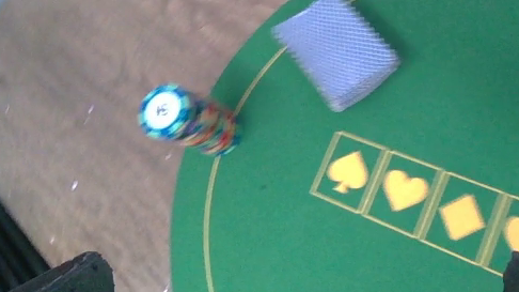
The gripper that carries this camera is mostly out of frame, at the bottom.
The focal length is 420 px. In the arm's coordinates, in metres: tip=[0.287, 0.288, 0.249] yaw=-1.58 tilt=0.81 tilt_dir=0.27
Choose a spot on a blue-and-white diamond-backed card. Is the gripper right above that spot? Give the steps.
Blue-and-white diamond-backed card: pixel (339, 50)
Spot straight below the gripper: (395, 274)
Offset right in the picture ≈ -0.031 m
Offset up in the picture ≈ 0.168 m
Picture right, in the arm's axes = (cos(yaw), sin(yaw)) = (cos(-1.58), sin(-1.58)) = (-0.009, -1.000)
Picture up, in the arm's axes = (-sin(yaw), cos(yaw)) = (1.000, -0.009)
Move = offset right · picture right + offset up · picture up = -0.031 · (-0.009, -1.000) + 0.168 · (1.000, -0.009) = (0.168, 0.029) m
Target = tip + move = (0.287, 0.288) + (0.168, 0.029) = (0.455, 0.317) m
Length of the move = √(0.168² + 0.029²) = 0.170 m
Lined up (within 0.02 m)? 0.170 ≥ 0.02, so no
